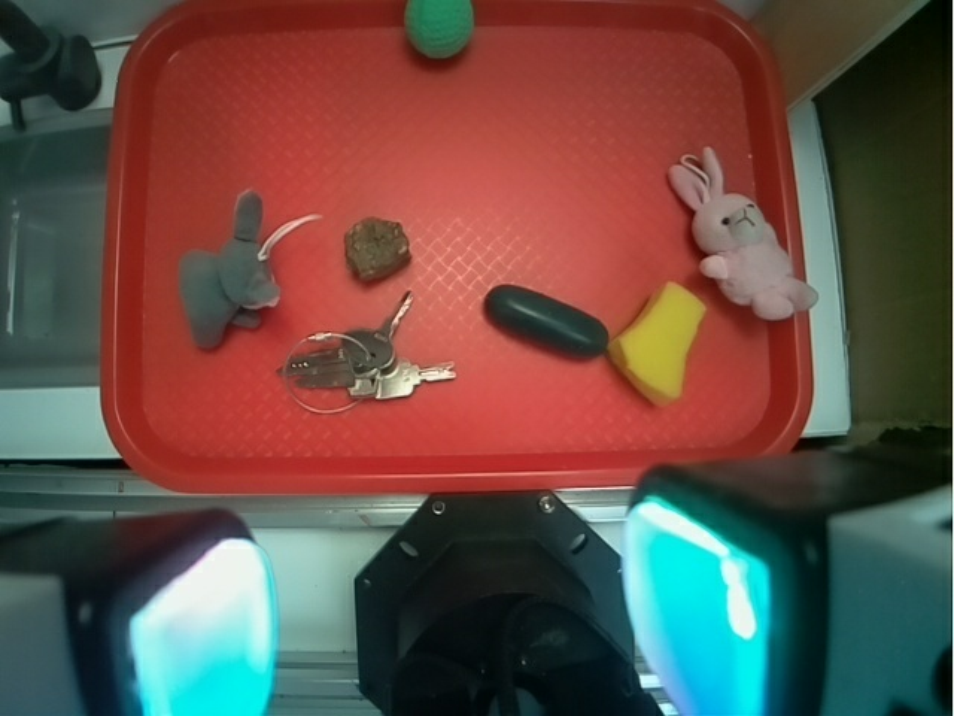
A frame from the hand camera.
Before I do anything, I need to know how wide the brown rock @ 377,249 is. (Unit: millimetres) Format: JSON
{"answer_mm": 36}
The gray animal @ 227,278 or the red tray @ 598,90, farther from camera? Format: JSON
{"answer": "red tray"}
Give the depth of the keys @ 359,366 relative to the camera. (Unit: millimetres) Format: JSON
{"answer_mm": 280}
